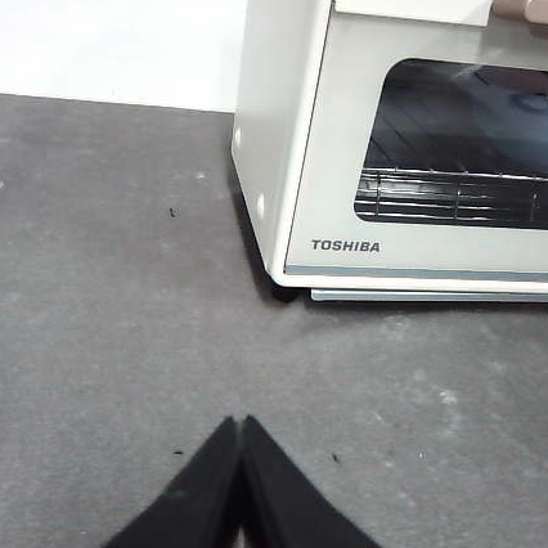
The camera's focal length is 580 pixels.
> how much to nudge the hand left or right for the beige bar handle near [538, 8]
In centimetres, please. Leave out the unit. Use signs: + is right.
12.5
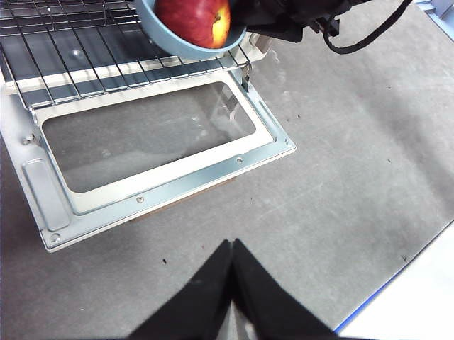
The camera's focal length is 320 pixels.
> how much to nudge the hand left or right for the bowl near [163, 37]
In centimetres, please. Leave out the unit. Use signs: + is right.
-6.5
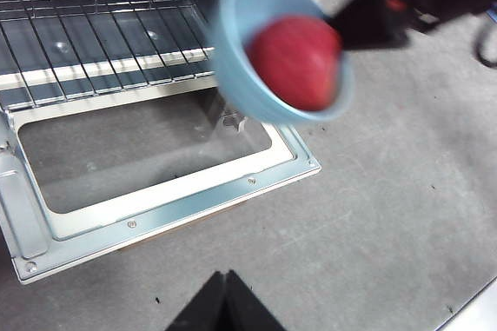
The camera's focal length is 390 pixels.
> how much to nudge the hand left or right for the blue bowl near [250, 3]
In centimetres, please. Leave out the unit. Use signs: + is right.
1.8
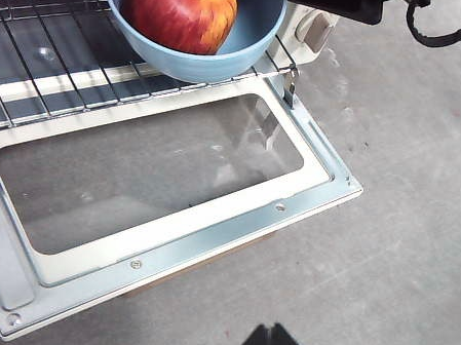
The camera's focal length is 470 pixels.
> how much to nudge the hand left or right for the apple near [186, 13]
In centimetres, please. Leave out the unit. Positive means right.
-5.5
